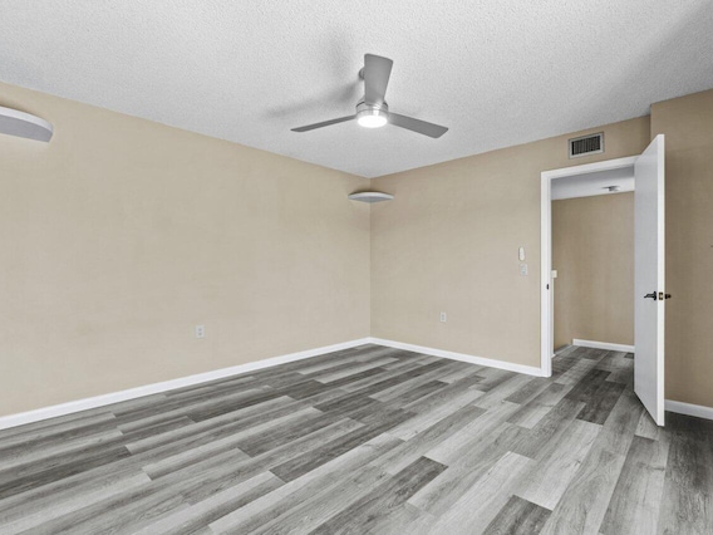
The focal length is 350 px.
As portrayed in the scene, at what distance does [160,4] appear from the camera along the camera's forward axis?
6.21 ft

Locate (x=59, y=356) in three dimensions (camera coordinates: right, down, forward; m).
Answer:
(-2.41, 0.72, 2.93)

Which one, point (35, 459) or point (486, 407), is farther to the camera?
point (486, 407)

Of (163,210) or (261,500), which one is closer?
(261,500)

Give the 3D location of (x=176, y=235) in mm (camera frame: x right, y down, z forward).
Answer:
(-1798, -321, 3570)

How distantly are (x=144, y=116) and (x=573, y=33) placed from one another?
3.47m

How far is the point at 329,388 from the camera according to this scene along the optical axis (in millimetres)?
3472

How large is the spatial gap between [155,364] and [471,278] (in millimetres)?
3622

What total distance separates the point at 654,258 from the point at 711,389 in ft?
3.86

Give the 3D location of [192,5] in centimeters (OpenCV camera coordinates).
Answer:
(-87, -139, 190)

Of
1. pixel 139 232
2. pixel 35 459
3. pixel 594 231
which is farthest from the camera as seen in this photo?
pixel 594 231

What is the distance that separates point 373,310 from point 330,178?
6.97 ft

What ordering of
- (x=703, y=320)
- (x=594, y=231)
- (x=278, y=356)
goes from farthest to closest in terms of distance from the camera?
(x=594, y=231) → (x=278, y=356) → (x=703, y=320)

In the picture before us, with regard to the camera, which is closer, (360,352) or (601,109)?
(601,109)

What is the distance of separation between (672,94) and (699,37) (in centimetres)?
86

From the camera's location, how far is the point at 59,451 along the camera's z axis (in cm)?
237

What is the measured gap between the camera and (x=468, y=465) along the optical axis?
2103 mm

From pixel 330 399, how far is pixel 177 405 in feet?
4.36

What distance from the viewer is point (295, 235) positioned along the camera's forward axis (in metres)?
4.59

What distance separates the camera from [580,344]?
5.29 m

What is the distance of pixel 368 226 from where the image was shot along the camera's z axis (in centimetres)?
560

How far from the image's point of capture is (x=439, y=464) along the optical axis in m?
2.12

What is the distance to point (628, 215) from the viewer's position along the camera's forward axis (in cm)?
497
